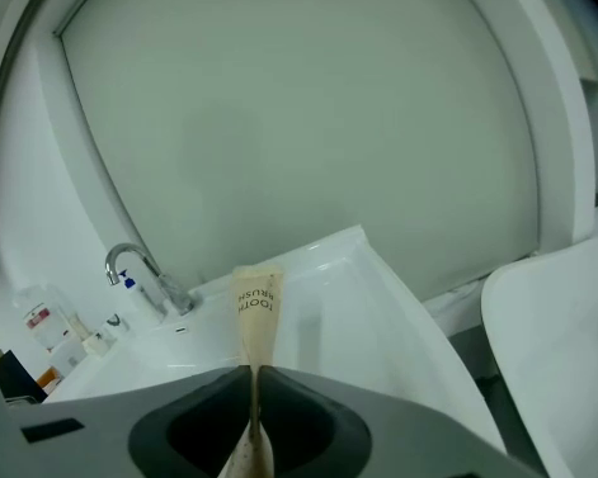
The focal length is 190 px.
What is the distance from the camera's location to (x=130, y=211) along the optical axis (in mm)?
597

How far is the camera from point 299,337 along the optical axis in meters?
0.264

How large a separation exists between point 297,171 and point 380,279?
38.2cm

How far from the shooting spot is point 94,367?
0.320m

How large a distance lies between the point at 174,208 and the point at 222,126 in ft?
1.054

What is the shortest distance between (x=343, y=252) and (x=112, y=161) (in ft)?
2.975

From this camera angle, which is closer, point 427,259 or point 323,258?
point 323,258

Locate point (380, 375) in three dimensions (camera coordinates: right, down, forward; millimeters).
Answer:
(85, 128, 155)

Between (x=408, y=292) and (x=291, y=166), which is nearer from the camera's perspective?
(x=408, y=292)

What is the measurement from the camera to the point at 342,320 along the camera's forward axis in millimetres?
259

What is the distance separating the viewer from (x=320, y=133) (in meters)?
0.521

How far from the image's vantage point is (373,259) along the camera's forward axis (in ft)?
1.210

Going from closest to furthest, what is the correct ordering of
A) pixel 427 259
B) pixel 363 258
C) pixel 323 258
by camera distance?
pixel 363 258 → pixel 323 258 → pixel 427 259

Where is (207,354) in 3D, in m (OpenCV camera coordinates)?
(-0.236, 0.305, 0.410)

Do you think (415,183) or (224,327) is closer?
(224,327)

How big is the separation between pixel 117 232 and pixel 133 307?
12.02 inches

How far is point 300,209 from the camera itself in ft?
1.910

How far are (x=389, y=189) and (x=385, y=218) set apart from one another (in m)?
0.086

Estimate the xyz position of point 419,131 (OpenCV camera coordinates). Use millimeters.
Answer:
(354, -317, 506)

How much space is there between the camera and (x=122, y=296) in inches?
20.54

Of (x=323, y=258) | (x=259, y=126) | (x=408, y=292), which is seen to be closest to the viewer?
(x=408, y=292)

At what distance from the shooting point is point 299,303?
0.350m

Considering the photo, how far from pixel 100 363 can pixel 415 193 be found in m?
1.159
